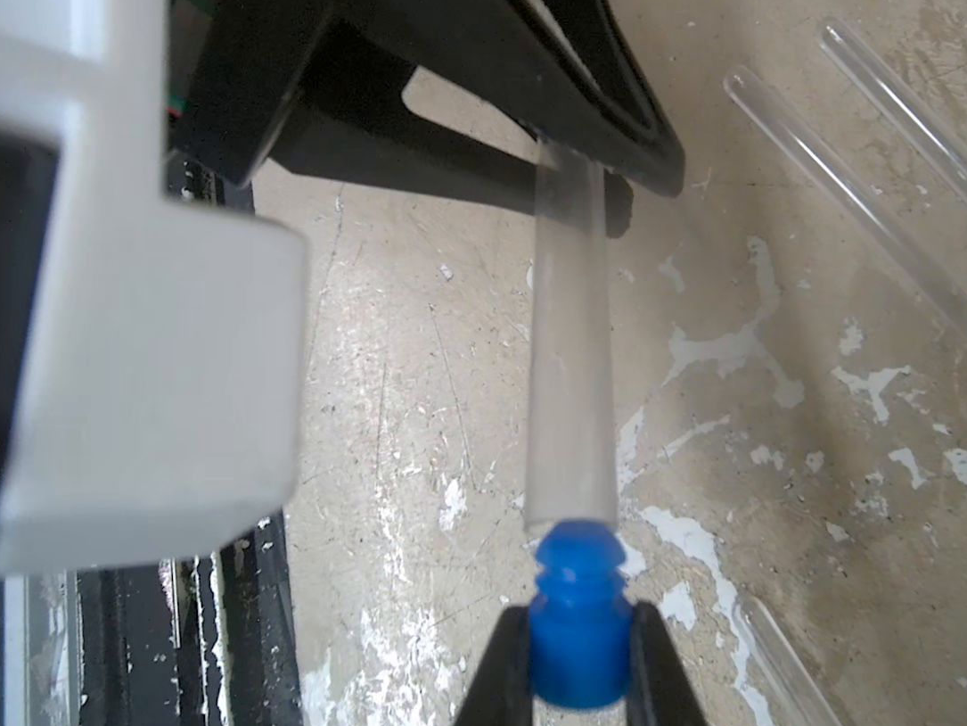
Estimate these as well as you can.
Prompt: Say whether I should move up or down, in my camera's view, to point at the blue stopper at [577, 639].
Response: up

